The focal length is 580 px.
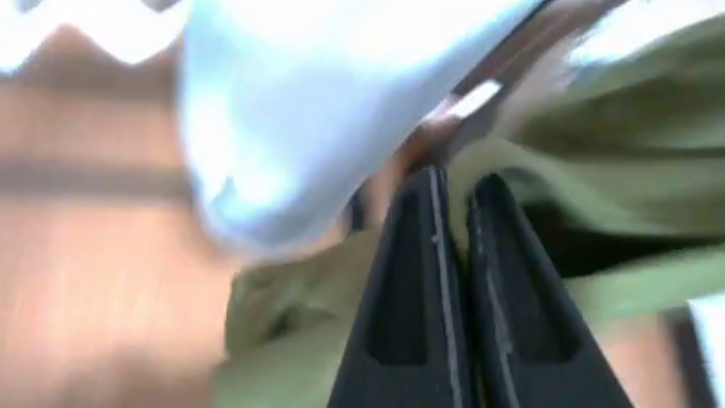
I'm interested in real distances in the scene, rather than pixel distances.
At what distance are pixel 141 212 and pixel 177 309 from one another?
0.139m

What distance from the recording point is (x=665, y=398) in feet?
3.688

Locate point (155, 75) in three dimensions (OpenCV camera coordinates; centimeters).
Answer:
(-29.9, -18.7, 87.7)

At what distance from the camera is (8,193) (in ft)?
2.427

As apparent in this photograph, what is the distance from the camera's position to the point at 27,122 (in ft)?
2.550

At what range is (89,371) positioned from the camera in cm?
71.4

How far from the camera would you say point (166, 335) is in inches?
30.14

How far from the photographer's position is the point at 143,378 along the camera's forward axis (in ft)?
2.421

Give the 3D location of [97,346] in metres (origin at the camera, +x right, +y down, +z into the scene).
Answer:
(-0.320, 0.174, 0.727)

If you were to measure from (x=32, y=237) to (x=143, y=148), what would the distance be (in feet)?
0.596

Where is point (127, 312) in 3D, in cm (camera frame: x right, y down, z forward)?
(-29.5, 13.8, 75.4)

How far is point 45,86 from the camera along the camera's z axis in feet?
2.632

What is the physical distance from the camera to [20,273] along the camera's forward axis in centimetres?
71.7

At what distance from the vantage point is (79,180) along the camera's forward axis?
0.781 metres

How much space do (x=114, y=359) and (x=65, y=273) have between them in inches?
4.79

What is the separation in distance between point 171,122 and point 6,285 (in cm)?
30.4
